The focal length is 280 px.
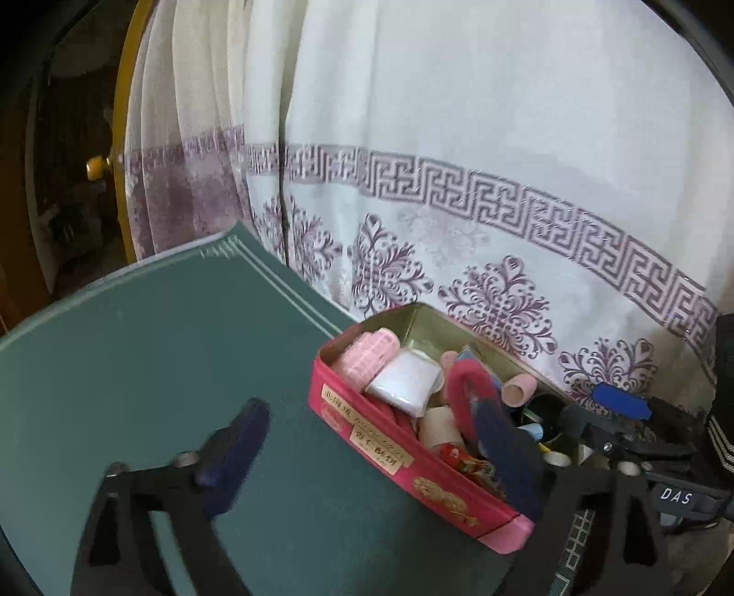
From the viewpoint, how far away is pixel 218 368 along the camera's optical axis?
0.919 ft

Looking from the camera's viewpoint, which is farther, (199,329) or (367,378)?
(199,329)

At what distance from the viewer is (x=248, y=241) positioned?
0.51 metres

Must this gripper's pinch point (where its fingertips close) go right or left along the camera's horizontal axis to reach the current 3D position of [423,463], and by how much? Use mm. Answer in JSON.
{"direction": "right", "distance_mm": 37}

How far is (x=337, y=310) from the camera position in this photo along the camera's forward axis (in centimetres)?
39.2

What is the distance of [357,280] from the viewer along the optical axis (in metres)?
0.36

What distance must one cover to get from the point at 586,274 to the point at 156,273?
0.62 metres

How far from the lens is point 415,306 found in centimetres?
34.2

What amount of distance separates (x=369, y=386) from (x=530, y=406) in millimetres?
158

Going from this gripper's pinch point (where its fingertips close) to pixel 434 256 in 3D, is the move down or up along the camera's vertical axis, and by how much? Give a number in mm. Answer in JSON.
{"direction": "up", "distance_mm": 107}

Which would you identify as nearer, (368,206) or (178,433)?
(178,433)

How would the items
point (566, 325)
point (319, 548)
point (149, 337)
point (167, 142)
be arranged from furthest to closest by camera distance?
point (167, 142) > point (149, 337) > point (566, 325) > point (319, 548)

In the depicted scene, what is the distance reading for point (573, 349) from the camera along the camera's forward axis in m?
0.23

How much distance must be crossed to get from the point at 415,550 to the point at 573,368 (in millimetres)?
232

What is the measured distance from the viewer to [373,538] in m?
0.17

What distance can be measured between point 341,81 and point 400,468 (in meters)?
0.38

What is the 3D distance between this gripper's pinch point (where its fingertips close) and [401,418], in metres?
0.11

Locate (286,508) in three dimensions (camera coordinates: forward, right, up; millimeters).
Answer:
(183, -68, -149)

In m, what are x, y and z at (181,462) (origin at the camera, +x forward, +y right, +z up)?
(0.066, -0.060, -0.044)

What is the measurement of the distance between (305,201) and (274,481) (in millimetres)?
321

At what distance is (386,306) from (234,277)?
25.7 centimetres

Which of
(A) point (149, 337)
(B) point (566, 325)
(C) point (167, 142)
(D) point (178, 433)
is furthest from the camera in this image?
(C) point (167, 142)

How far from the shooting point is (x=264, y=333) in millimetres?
336

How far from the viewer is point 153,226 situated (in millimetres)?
460

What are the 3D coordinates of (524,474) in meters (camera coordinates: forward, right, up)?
(0.072, 0.049, -0.049)

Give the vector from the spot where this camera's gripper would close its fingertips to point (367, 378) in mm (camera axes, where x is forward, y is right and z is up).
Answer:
(106, -3, -13)

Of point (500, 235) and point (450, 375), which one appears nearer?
point (450, 375)
